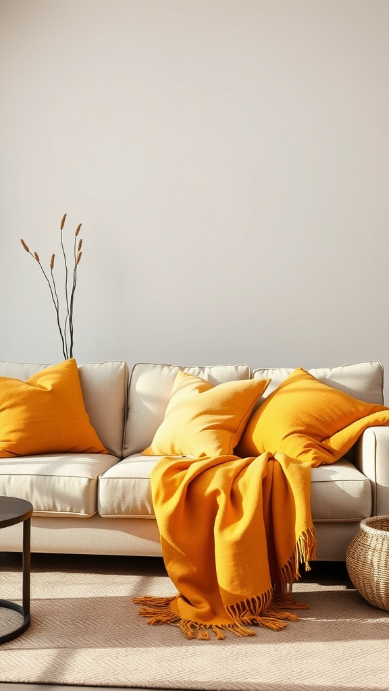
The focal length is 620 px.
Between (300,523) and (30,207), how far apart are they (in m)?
2.83

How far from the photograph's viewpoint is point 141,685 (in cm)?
179

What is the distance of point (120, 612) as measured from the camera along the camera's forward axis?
2.28 meters

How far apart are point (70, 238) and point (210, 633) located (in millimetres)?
2728

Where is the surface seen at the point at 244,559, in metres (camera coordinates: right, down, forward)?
(0.18, 0.78, 2.23)

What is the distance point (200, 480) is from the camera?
2480mm

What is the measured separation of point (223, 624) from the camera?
2172mm

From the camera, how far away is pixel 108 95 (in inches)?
160

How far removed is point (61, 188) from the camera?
4.09 meters

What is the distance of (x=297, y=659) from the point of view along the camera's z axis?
6.30 feet

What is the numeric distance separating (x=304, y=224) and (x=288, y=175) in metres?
0.33

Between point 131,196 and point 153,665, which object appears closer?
point 153,665

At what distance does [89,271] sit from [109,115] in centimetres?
104

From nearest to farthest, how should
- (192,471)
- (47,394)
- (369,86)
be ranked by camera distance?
1. (192,471)
2. (47,394)
3. (369,86)

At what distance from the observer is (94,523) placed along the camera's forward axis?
262 centimetres

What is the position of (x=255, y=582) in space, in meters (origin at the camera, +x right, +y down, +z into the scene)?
(0.22, 0.85, 2.22)

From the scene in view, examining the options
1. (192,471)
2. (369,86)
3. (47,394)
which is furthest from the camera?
(369,86)

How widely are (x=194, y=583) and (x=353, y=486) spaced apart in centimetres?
73

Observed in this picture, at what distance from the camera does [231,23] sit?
3.96 meters

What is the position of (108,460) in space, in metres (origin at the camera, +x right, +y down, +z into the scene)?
(-0.42, 0.56, 2.98)

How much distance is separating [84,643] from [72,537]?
2.08ft

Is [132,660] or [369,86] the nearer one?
[132,660]

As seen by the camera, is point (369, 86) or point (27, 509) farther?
point (369, 86)
